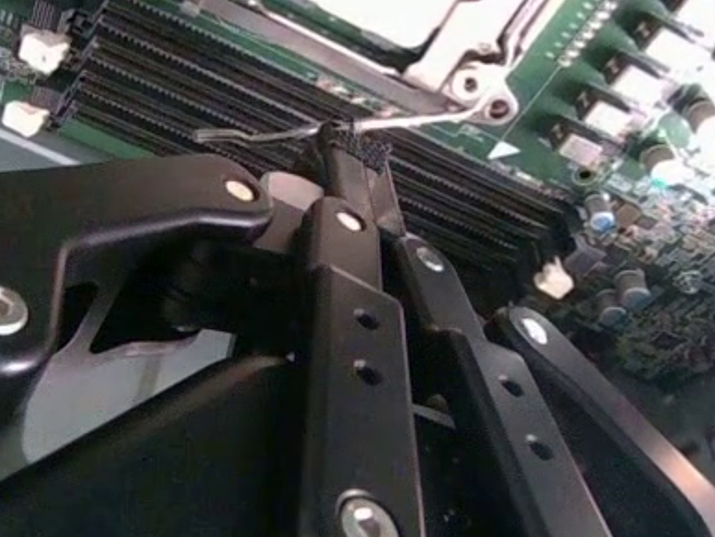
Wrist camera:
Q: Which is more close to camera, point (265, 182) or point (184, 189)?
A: point (184, 189)
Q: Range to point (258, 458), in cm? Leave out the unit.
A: 7.5
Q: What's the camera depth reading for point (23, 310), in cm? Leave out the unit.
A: 7.1
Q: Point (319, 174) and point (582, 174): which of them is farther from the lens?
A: point (582, 174)
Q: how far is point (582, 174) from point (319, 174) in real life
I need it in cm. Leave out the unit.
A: 9.0
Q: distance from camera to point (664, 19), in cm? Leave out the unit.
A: 16.9
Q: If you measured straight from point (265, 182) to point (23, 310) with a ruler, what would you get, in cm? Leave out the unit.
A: 5.9
